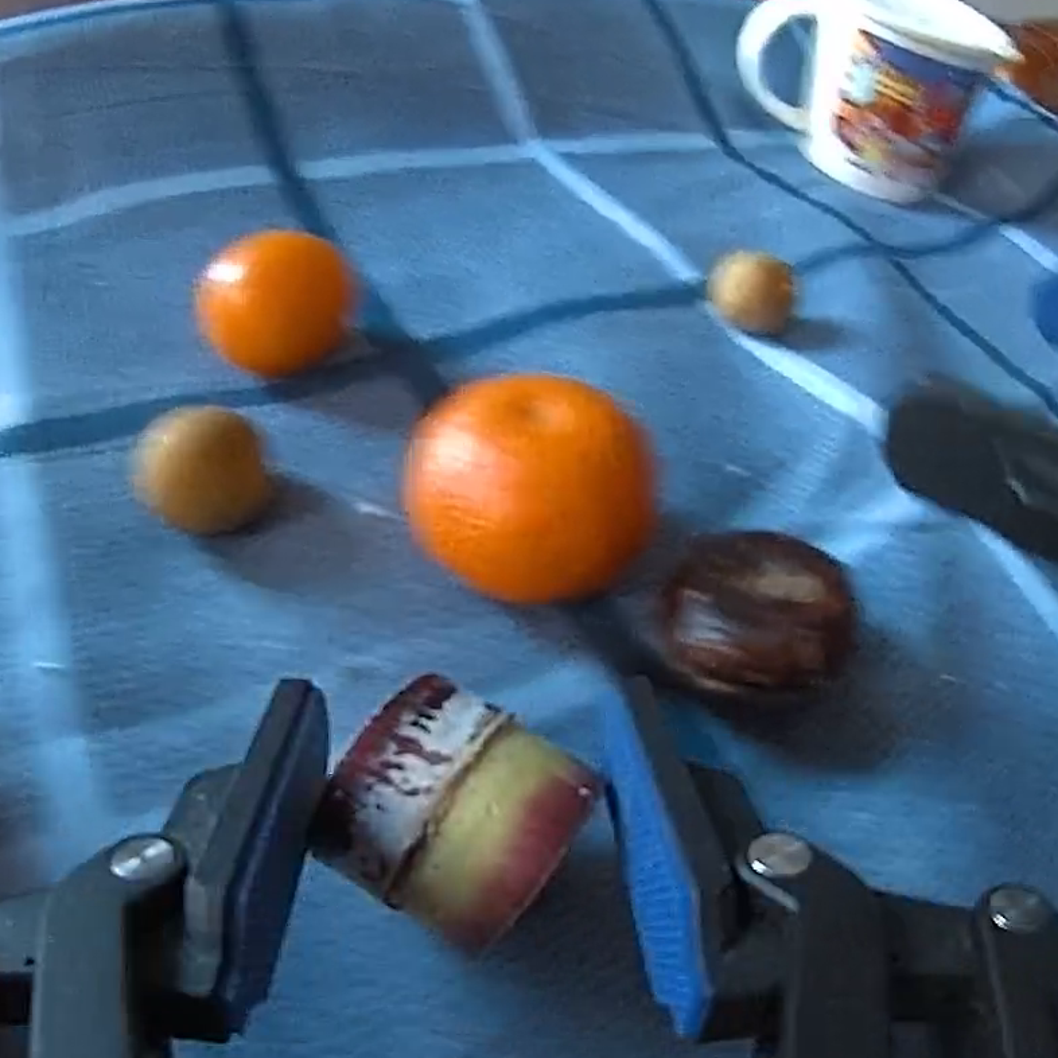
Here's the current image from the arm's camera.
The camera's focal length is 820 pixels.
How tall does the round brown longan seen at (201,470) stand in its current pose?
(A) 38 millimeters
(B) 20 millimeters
(B)
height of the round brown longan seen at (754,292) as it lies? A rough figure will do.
17 millimeters.
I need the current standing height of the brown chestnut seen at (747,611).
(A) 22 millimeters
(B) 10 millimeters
(A)
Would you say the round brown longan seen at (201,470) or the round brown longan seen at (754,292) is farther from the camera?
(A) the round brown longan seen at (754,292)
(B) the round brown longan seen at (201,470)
(A)
